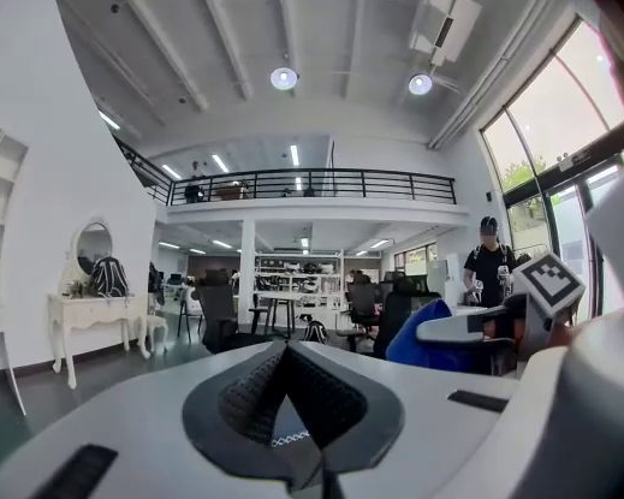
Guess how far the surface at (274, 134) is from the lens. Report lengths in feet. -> Roughly 11.0 ft.
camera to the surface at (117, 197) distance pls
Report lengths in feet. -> Roughly 3.8 ft.
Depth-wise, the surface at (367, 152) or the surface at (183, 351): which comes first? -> The surface at (183, 351).
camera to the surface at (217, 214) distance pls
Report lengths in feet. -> Roughly 10.6 ft.
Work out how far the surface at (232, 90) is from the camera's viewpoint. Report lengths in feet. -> Roughly 9.2 ft.
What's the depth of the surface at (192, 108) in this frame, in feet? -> Roughly 9.4 ft.
